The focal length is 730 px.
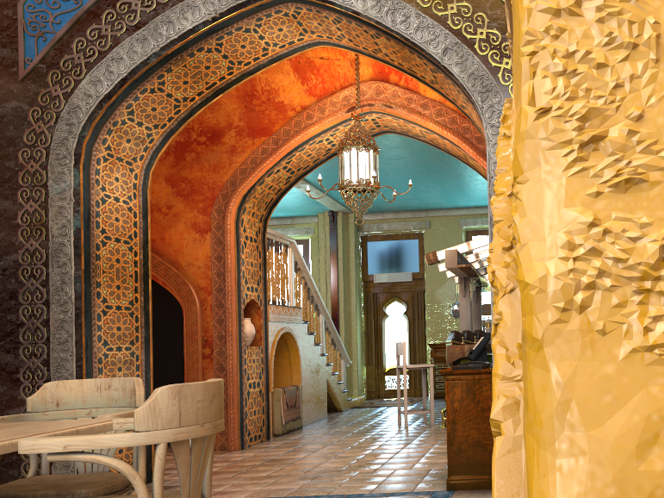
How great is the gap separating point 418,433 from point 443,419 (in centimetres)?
76

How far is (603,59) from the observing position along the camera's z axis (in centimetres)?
44

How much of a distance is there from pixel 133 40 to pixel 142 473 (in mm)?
4302

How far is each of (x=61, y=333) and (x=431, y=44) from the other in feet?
13.1

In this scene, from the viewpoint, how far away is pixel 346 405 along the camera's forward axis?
49.3 feet

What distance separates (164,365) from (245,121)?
11.9 ft

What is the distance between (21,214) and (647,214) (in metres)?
7.51

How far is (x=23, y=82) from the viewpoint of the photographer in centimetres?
752

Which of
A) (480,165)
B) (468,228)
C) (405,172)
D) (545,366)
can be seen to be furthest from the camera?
(468,228)

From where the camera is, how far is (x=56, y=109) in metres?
7.39

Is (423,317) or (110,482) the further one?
(423,317)

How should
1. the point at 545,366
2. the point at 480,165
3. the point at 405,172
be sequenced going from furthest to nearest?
1. the point at 405,172
2. the point at 480,165
3. the point at 545,366

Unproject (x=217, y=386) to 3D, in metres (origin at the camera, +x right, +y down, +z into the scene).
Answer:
(-0.45, 0.57, 3.16)

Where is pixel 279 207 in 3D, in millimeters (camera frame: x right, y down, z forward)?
(-1117, -895, 17143)

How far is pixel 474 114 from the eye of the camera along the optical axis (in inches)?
269

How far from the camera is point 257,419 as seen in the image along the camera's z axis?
1062cm

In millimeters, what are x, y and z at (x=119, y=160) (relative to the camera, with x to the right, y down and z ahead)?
(-1968, -811, 7825)

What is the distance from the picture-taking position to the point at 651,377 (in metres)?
0.41

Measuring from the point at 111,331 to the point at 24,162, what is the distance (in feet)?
5.40

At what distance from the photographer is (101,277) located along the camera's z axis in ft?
24.4

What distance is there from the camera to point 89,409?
14.6 feet

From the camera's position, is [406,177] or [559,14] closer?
[559,14]

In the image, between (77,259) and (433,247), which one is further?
(433,247)
